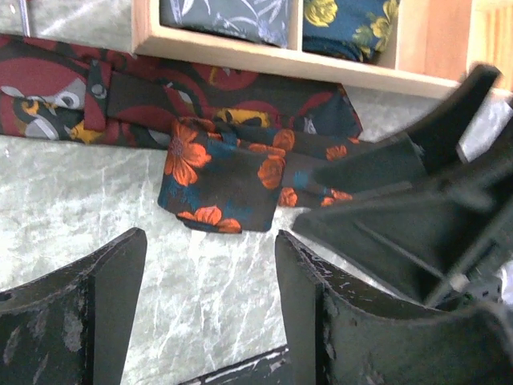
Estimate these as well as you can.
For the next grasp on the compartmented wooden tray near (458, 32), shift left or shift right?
Hmm, right.

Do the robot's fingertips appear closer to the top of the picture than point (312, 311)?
Yes.

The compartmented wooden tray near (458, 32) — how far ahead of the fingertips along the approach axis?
27.8 cm in the pointing direction.

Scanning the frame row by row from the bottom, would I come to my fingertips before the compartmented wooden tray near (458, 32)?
Yes.

